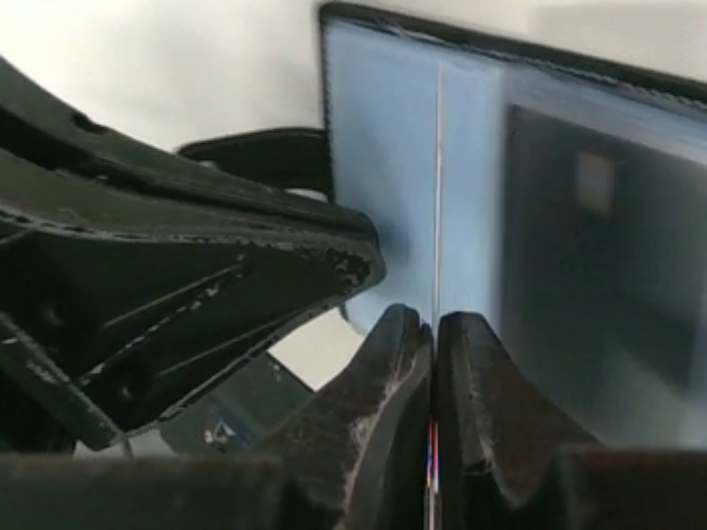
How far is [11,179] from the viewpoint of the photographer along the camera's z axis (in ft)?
0.583

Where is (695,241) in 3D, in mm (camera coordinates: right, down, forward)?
(63, -4, 139)

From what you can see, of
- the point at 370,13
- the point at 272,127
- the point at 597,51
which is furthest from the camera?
the point at 272,127

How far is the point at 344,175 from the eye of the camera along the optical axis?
0.753 feet

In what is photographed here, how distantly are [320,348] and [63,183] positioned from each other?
0.130 m

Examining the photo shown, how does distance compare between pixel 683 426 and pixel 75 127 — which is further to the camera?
pixel 75 127

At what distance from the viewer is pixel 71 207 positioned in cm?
18.2

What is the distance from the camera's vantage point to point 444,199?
194mm

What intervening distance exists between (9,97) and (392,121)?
0.092 m

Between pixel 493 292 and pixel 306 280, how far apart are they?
0.164 ft

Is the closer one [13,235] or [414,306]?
[13,235]

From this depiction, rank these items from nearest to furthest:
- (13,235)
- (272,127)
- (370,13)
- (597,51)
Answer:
(597,51), (13,235), (370,13), (272,127)

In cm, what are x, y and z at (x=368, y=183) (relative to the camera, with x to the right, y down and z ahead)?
(0.5, -2.3, 22.0)

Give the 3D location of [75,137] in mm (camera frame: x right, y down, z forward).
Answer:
(-67, -31, 200)

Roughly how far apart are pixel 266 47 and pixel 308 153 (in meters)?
0.042

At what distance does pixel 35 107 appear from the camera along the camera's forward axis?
199 millimetres

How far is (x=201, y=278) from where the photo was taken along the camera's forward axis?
0.203m

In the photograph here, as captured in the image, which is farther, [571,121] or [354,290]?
[354,290]

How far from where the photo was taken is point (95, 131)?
207mm

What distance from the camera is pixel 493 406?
91mm

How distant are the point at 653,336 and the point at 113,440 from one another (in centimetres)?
13.6

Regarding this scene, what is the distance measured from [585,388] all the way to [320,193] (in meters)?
0.110

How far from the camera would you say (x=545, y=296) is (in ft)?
0.577
